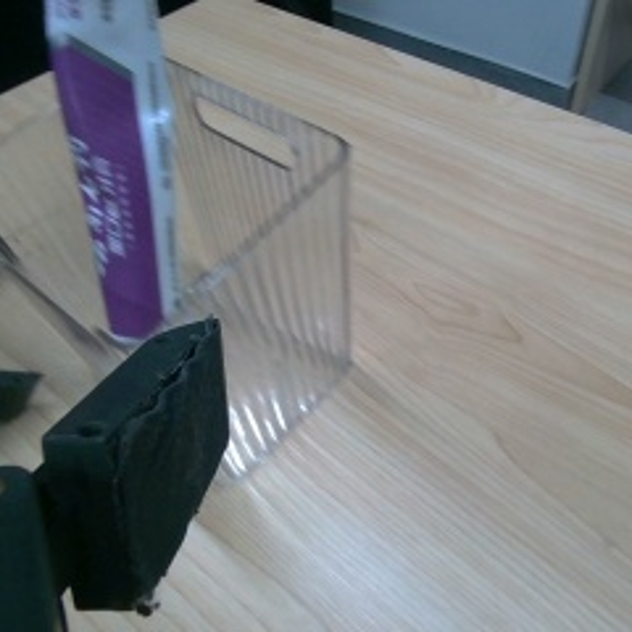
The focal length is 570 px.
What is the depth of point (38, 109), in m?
0.402
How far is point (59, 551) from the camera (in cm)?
6.3
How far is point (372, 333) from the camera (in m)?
0.276
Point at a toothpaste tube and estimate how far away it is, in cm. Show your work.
Pixel: (104, 38)
Edges: (77, 173), (171, 157)
Size in the image = √((171 − 77)² + (173 − 157)²) = 95 px
Physical size ≈ 3.3 cm
Distance from the camera = focal length × physical size ÷ size in the image = 570 × 3.3 ÷ 95 = 19.8 cm
